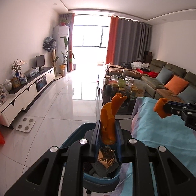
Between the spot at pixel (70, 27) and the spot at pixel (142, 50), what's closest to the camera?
the spot at pixel (70, 27)
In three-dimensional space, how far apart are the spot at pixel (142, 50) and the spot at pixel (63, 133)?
3.76 meters
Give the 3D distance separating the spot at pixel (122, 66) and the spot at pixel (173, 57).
1.64 meters
